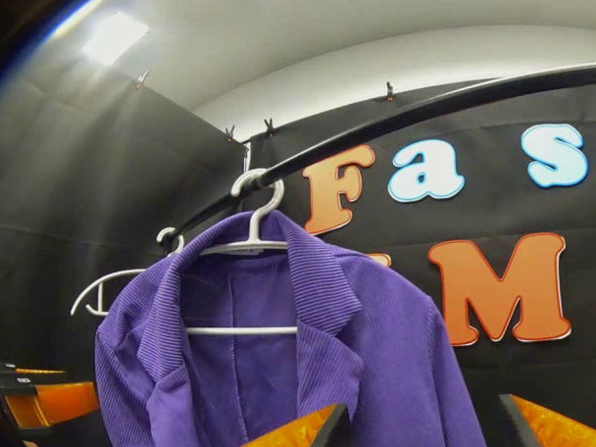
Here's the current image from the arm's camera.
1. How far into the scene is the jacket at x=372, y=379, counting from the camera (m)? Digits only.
0.284
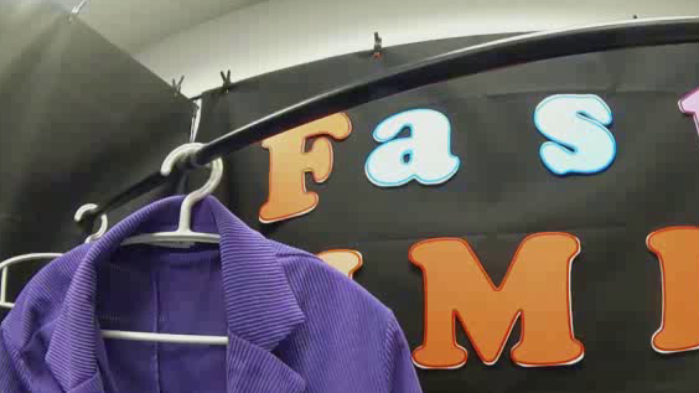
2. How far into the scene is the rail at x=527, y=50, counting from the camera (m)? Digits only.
0.220
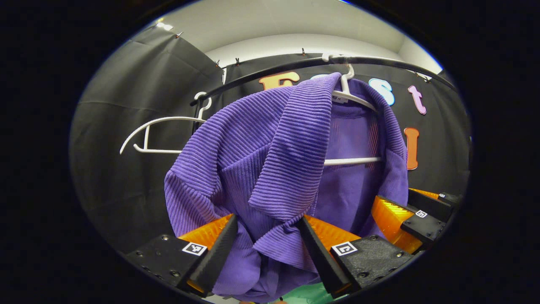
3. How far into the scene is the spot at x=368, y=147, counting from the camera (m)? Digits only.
0.153
